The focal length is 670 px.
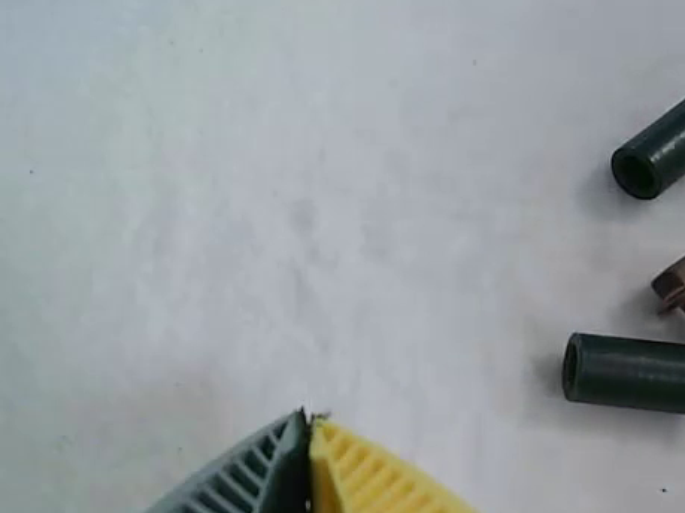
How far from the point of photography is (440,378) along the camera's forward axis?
0.175 metres

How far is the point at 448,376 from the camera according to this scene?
0.576ft

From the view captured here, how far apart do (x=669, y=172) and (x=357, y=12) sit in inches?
4.47

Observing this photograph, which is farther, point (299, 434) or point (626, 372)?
point (626, 372)

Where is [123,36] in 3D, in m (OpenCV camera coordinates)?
(-0.074, -0.074, 0.235)

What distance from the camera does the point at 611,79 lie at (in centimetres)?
21.3

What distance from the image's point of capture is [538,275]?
0.186 metres

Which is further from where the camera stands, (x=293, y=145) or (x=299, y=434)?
(x=293, y=145)

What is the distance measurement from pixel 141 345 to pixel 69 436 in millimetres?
29

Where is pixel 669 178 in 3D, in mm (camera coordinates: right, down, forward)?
(92, -22, 191)

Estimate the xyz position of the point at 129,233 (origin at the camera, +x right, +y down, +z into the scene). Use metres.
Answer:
(-0.063, -0.007, 0.201)

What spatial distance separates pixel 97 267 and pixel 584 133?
150 mm

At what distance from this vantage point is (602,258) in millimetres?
186

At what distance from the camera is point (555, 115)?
0.686ft

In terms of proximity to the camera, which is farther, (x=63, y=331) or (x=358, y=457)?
(x=63, y=331)

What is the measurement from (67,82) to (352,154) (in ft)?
0.324

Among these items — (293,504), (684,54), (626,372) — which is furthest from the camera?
(684,54)

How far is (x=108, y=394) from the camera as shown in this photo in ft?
0.592

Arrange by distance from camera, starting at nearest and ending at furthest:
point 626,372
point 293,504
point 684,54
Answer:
1. point 293,504
2. point 626,372
3. point 684,54

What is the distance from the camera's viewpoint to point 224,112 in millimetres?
218

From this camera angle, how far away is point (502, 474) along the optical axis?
164 millimetres

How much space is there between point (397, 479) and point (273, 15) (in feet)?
0.584

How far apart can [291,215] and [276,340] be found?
0.039 m
